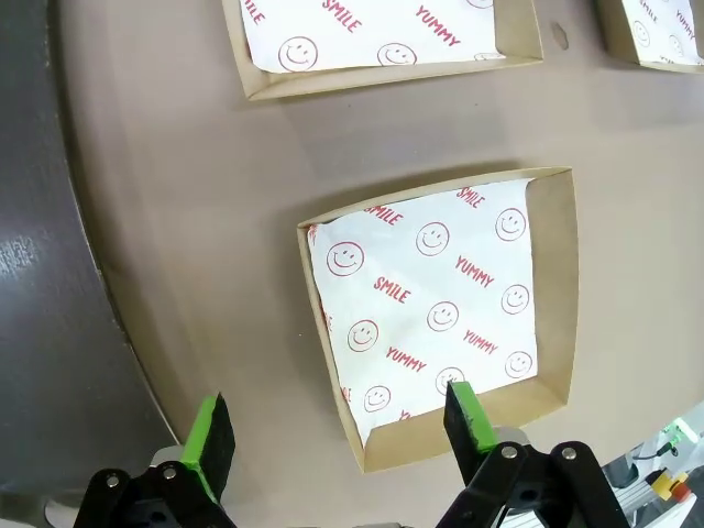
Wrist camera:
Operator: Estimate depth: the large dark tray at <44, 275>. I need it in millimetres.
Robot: 174 millimetres
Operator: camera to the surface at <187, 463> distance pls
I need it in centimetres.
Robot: 9.2 centimetres
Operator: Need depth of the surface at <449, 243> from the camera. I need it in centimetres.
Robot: 20.2 centimetres
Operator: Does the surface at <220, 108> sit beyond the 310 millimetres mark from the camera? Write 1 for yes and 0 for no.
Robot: 0
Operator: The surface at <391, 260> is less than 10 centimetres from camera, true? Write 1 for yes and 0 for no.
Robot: 0
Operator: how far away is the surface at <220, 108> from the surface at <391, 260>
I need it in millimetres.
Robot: 112 millimetres
